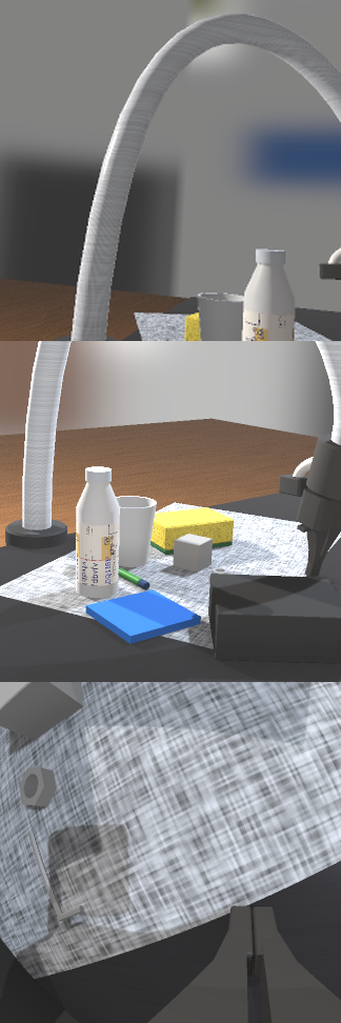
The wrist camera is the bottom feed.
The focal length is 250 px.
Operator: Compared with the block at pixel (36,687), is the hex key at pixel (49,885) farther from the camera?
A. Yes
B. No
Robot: A
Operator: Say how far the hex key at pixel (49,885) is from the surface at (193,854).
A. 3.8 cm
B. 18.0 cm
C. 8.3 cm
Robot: C
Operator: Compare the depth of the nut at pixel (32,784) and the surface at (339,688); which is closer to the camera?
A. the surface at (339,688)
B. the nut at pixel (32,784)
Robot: A
